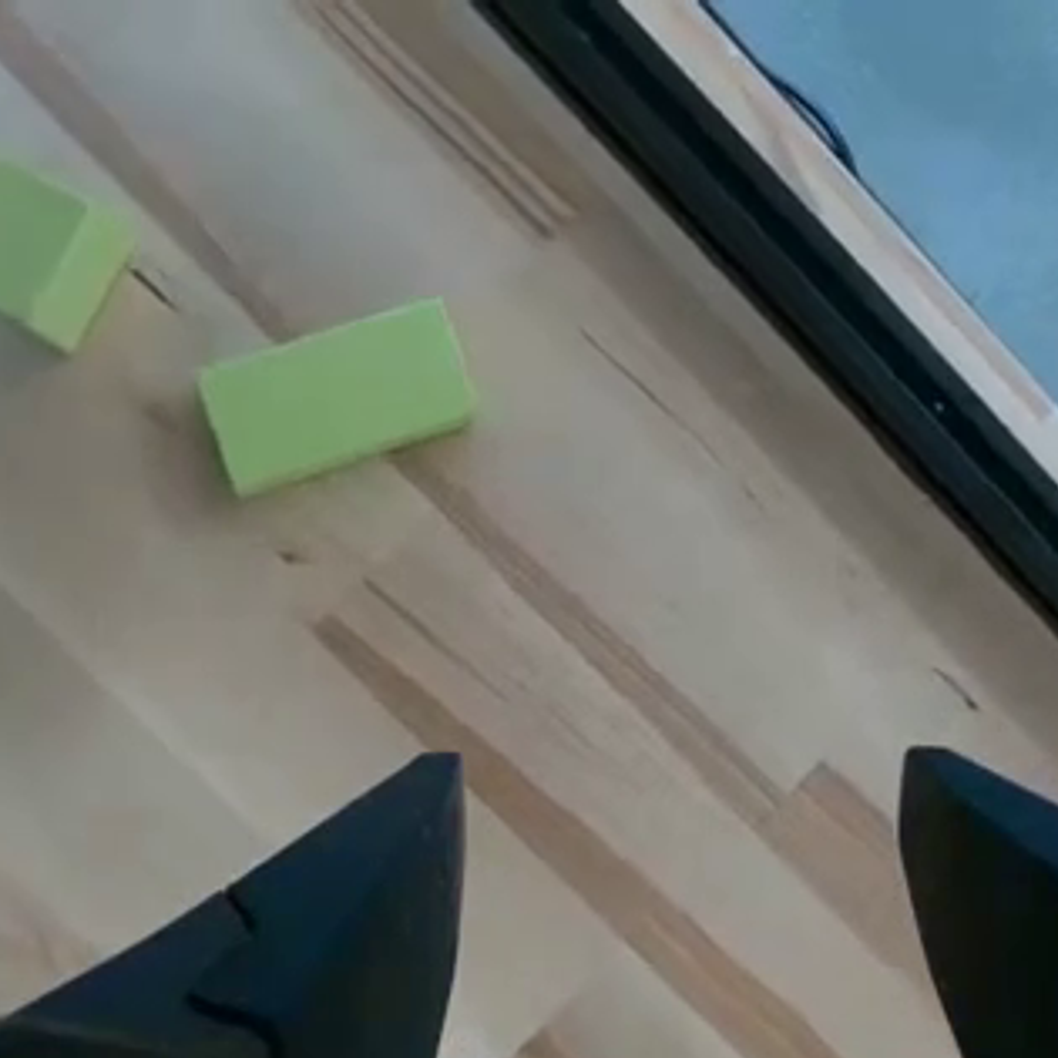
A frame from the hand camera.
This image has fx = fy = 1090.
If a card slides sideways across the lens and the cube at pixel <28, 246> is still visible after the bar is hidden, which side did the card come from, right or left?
right
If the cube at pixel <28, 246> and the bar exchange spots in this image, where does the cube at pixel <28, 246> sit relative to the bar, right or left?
right
